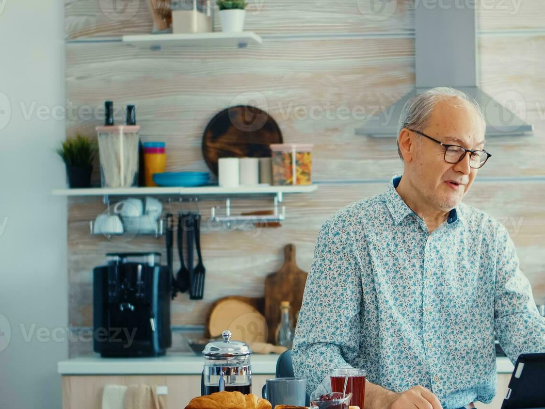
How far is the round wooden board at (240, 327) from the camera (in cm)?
367.6
